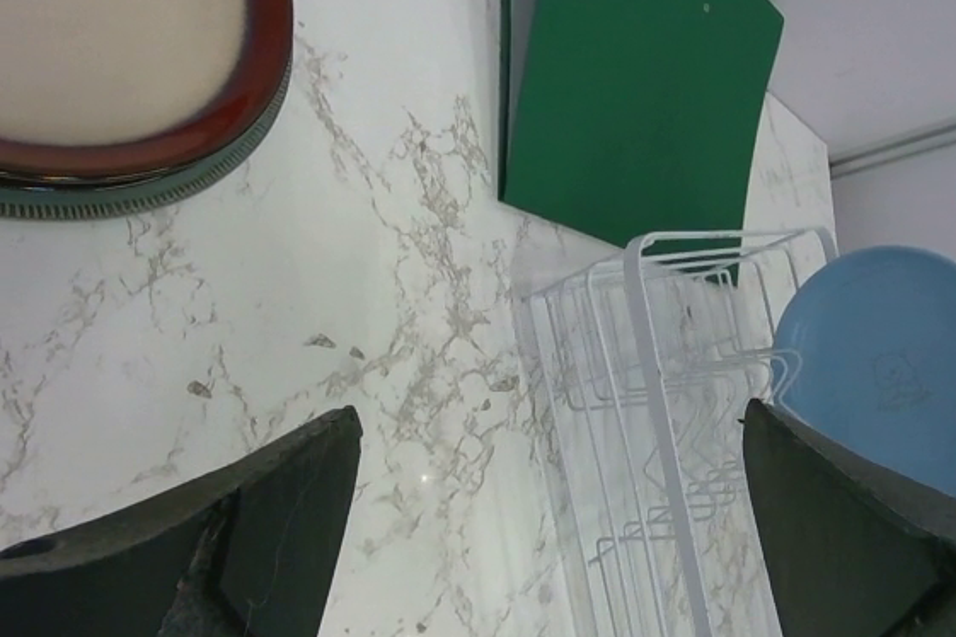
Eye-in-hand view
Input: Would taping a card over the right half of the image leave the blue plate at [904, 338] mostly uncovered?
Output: no
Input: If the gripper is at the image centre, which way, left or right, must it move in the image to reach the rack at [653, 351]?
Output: right
